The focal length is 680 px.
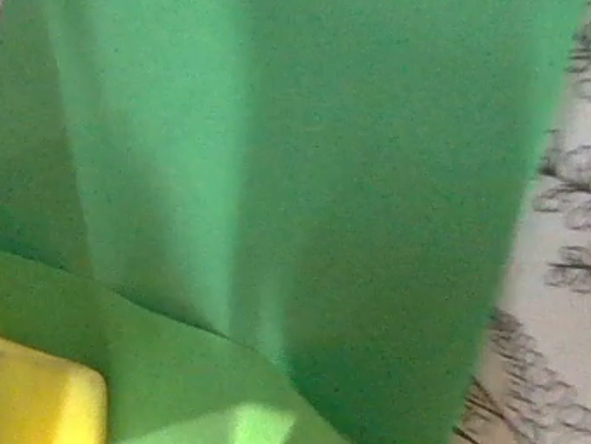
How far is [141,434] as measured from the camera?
0.10 meters

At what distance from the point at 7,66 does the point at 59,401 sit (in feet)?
0.21

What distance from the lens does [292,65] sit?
3.85 inches

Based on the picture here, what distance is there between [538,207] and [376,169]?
2.1 cm

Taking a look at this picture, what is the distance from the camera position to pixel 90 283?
0.11 metres

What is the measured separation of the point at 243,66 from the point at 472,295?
46 millimetres

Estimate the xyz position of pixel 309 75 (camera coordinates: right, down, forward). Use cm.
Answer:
(0.2, -2.1, 9.7)

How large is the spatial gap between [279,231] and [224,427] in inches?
1.18

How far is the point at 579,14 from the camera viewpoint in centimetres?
8.4

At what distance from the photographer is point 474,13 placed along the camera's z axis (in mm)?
88

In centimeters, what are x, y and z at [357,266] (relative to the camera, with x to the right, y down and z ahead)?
(0.8, 0.6, 9.3)

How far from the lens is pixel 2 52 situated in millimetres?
121

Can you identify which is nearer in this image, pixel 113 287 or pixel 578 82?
pixel 578 82

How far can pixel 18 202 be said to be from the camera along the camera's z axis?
11.9 cm

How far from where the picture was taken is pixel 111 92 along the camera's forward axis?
111 mm

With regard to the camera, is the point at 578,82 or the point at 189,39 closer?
the point at 578,82

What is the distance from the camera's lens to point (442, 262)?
0.09 metres

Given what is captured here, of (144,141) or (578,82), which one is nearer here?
(578,82)

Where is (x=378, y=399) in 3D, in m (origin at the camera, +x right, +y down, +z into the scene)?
(0.011, 0.024, 0.091)

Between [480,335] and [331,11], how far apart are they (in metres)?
0.05
